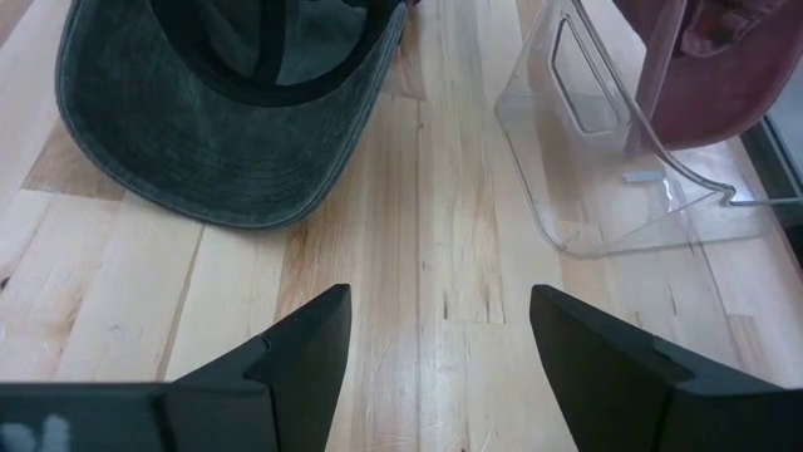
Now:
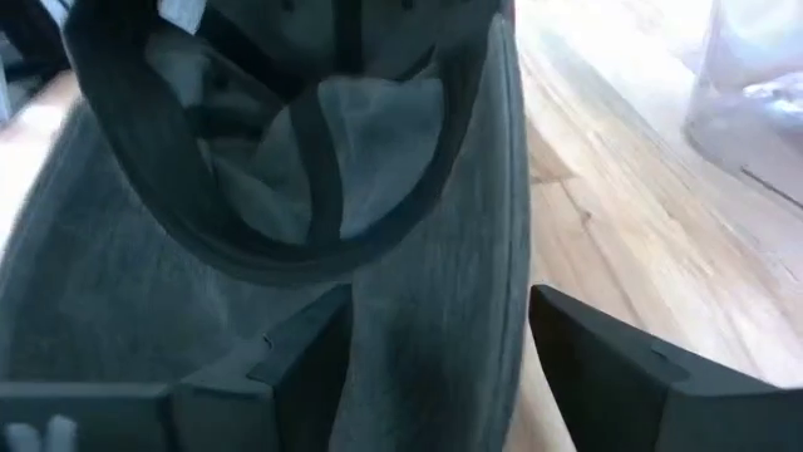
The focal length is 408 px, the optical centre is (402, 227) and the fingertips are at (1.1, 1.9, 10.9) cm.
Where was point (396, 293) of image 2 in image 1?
[303, 126]
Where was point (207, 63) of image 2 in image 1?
out of view
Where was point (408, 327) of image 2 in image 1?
[303, 144]
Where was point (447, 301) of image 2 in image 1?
[327, 135]
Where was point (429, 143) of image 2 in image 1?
[347, 49]
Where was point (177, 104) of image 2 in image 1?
out of view
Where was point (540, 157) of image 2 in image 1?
[414, 83]
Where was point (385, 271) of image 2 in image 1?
[300, 112]
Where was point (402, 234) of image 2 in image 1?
[314, 97]
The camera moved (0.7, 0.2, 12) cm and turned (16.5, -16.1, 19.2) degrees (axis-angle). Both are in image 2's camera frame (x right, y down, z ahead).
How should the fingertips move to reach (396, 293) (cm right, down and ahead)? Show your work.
In image 1: (303, 126)
Lens distortion: small
With the camera's turn undone = (303, 126) rotated by (-16.5, 16.1, -19.2) degrees = (412, 263)
Disparity in y = 263 - 293 = -30 px
Pixels from centre = 263 - 227 = 36 px
Depth = (focal length * move down - pixels from centre * move ahead) / disparity = (408 * 0.2 - 36 * 12) / (-30) = (81.6 - 432) / (-30) = -350.4 / (-30) = 11.7 cm
Right of the camera = (x - centre x) * depth / focal length = (396 - 402) * 11.7 / 408 = -0.2 cm
Down from the camera = (y - centre y) * depth / focal length = (293 - 227) * 11.7 / 408 = 1.9 cm
Offset = (right, down, depth) - fingertips = (-0.2, 1.9, 11.7) - (1.1, 1.9, 10.9) = (-1.3, 0.0, 0.8) cm
Between the fingers? maybe
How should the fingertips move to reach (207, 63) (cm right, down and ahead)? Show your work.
In image 1: out of view, so can't triangulate
Depth ≈ 19.5 cm
Right of the camera = (x - centre x) * depth / focal length = (207 - 402) * 19.5 / 408 = -9.3 cm
Down from the camera = (y - centre y) * depth / focal length = (63 - 227) * 19.5 / 408 = -7.8 cm
Offset = (right, down, depth) - fingertips = (-9.3, -7.8, 19.5) - (1.1, 1.9, 10.9) = (-10.4, -9.7, 8.6) cm
Between the fingers? no
